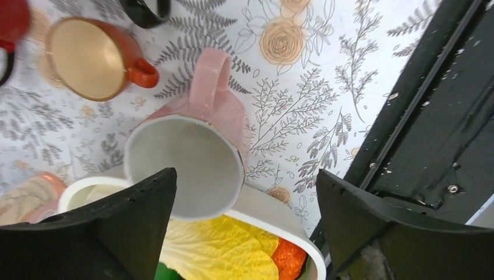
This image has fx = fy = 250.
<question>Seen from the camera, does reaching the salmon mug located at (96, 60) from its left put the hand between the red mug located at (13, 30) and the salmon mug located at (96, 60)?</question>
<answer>Yes</answer>
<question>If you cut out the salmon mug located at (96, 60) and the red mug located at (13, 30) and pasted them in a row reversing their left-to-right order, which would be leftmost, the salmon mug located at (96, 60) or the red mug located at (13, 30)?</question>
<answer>The salmon mug</answer>
